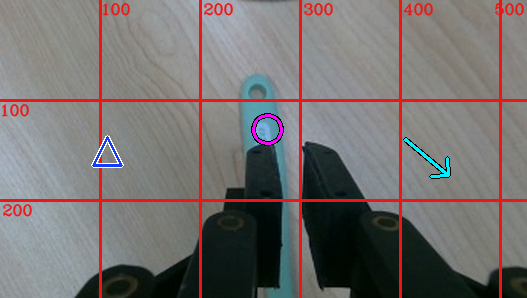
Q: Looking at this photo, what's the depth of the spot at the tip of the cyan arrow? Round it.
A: Approximately 0.16 metres
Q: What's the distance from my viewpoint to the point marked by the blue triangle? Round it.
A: Approximately 0.15 metres
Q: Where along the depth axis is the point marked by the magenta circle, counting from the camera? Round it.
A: Approximately 0.15 metres
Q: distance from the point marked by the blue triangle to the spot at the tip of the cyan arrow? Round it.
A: Approximately 0.16 metres
